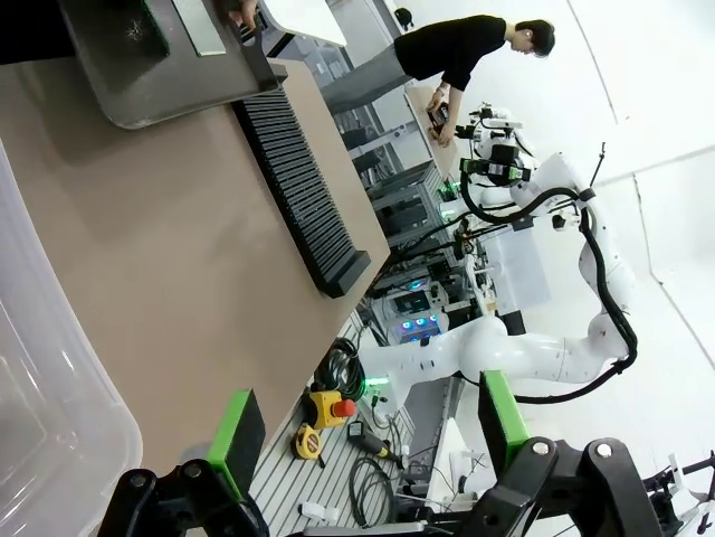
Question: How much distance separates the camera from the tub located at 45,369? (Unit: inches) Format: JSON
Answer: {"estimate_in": 11.5}

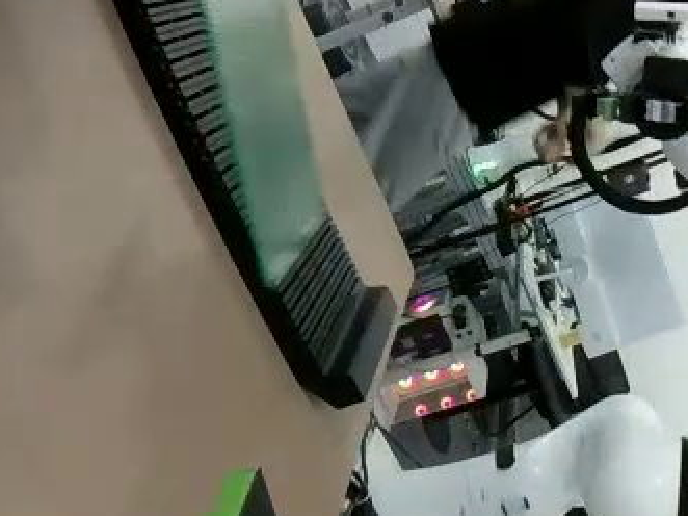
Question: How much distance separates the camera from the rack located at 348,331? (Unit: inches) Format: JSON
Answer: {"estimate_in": 27.7}

